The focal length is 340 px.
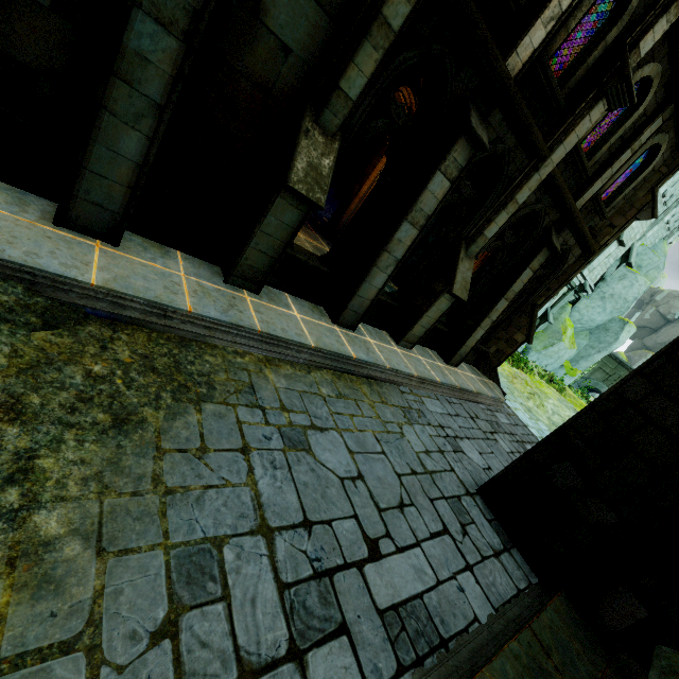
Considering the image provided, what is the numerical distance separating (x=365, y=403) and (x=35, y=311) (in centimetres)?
485

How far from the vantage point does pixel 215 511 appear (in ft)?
10.2

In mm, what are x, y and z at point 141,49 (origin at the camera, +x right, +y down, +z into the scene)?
(-2205, -3233, 3783)

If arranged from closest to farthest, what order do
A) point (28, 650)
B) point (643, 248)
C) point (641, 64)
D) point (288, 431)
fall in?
point (28, 650) < point (288, 431) < point (641, 64) < point (643, 248)

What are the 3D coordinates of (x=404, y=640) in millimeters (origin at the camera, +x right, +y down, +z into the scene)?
(633, 2917, 3293)

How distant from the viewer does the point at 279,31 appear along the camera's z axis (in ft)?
14.9

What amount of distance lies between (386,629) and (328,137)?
642 centimetres

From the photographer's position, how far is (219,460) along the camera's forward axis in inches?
139

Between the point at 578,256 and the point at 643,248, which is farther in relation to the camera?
the point at 643,248

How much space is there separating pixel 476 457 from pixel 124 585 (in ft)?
23.1

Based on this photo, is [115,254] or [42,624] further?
[115,254]

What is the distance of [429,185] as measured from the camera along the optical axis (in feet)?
21.7

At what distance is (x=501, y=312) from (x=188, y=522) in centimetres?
1036

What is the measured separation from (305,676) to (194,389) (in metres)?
2.86

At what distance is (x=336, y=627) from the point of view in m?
2.99

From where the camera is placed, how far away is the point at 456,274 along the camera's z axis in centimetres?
839

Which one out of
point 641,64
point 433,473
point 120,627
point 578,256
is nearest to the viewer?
point 120,627

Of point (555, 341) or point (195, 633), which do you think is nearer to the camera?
point (195, 633)

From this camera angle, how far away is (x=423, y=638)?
343cm

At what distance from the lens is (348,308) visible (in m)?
7.53

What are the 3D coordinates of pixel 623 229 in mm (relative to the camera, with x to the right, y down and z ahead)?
(9169, -3548, 10969)

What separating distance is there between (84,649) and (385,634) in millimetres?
2482

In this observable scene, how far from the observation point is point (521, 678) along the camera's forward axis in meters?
3.41
